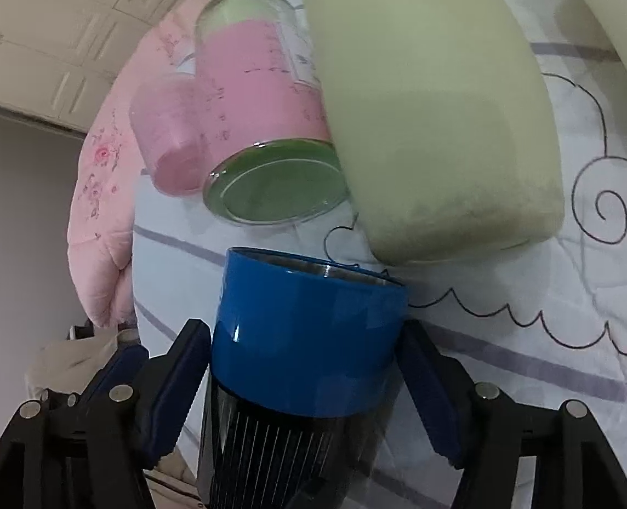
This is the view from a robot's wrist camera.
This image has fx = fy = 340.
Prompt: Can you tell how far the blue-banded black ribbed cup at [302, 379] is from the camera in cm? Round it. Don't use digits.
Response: Nine centimetres

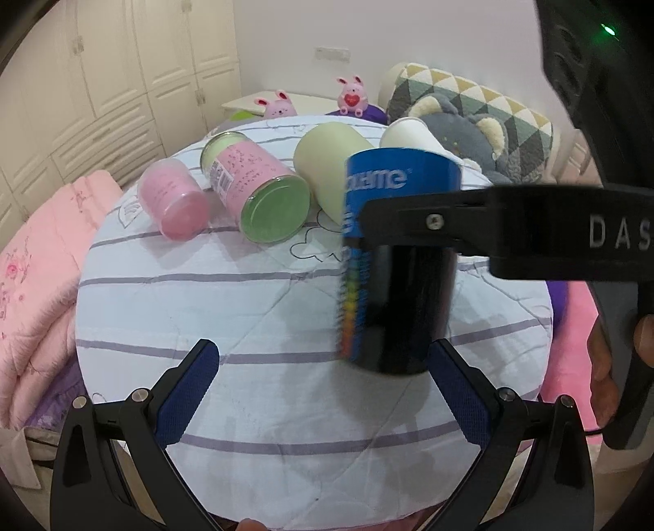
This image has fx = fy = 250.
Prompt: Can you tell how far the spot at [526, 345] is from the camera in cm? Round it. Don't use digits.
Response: Fourteen centimetres

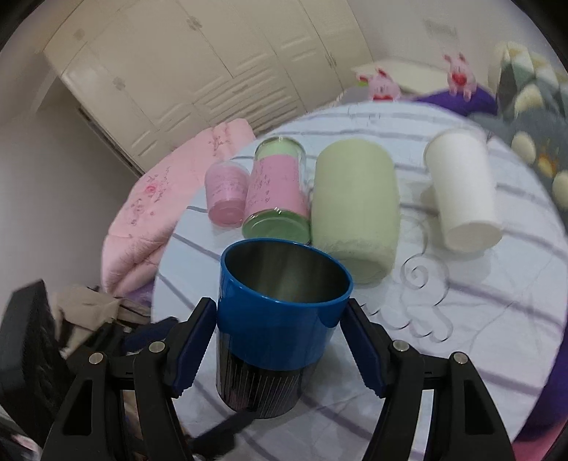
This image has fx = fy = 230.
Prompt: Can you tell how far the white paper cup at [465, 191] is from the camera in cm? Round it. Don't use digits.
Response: Twelve centimetres

